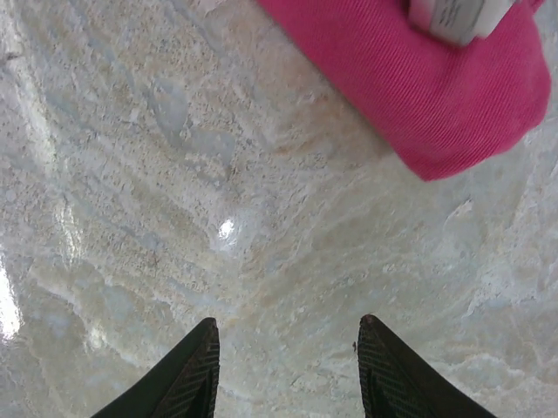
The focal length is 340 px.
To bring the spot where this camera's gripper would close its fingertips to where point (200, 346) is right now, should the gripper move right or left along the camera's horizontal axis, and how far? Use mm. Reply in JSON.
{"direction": "left", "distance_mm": 20}

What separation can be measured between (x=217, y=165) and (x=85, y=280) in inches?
3.10

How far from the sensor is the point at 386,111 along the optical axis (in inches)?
5.78

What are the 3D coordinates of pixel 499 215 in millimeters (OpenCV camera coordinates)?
(151, 4, 237)

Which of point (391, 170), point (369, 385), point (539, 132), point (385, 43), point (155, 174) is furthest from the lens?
point (539, 132)

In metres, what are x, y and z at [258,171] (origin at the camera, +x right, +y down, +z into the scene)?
(-0.012, -0.019, 0.169)

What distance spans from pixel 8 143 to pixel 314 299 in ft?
0.526

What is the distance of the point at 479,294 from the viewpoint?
248 millimetres

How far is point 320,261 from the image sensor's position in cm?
19.3

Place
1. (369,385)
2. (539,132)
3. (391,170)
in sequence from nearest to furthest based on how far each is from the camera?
1. (369,385)
2. (391,170)
3. (539,132)

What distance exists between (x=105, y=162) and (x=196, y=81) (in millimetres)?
53

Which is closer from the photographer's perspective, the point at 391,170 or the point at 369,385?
the point at 369,385

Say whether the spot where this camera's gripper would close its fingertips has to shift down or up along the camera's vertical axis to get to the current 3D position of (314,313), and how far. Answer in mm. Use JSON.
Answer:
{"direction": "down", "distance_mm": 26}

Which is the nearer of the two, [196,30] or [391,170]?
[196,30]

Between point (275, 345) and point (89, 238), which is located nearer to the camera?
point (89, 238)

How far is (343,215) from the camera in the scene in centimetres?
19.2

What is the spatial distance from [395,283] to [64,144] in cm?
19.2

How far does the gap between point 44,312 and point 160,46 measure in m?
0.125

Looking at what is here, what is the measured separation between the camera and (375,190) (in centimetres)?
19.6

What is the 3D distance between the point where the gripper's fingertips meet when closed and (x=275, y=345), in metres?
0.108

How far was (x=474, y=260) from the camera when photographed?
23.8cm

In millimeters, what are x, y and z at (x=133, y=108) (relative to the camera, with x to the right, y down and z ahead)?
(-63, -43, 144)

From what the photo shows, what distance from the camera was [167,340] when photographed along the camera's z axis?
6.73 inches

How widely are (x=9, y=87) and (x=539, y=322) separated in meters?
0.378

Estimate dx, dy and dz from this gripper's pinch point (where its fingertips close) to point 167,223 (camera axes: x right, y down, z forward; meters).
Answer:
(-0.055, -0.029, 0.064)

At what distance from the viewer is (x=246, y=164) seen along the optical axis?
16.6 centimetres

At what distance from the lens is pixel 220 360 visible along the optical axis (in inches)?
7.24
